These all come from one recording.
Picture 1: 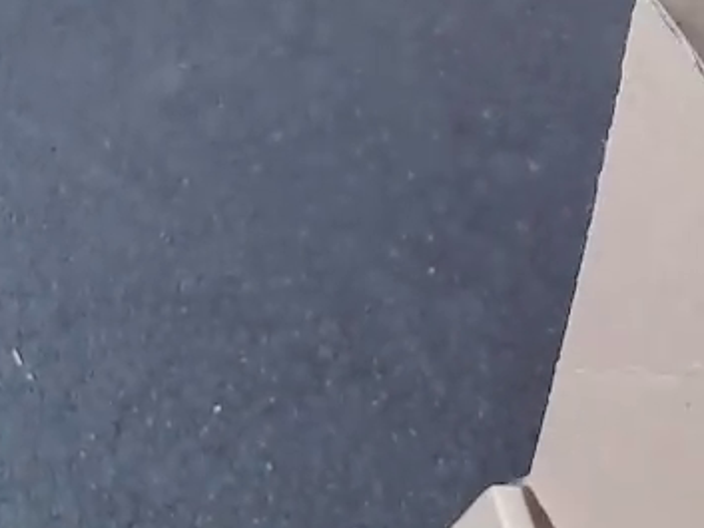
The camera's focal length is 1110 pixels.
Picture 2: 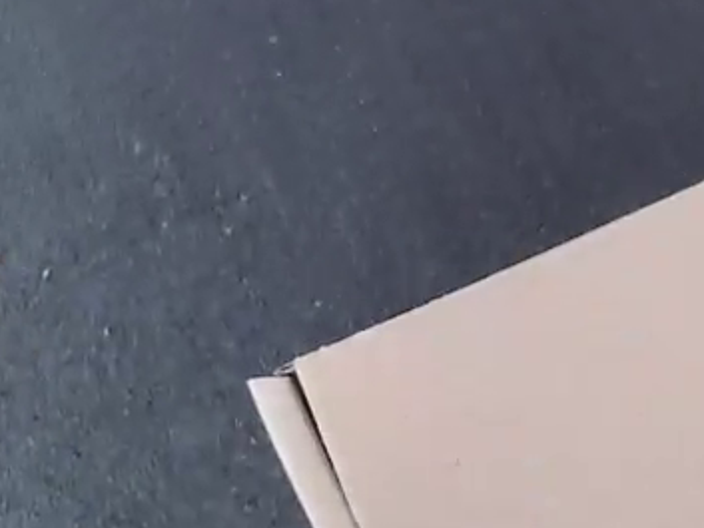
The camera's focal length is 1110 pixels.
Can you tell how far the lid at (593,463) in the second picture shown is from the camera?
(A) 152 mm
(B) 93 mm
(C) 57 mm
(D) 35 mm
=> A
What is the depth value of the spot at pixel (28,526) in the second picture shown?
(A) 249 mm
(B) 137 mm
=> A
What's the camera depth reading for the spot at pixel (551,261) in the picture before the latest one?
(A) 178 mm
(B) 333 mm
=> B
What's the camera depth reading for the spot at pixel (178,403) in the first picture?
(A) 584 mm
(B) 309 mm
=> B
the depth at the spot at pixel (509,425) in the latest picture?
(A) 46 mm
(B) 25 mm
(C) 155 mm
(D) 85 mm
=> C
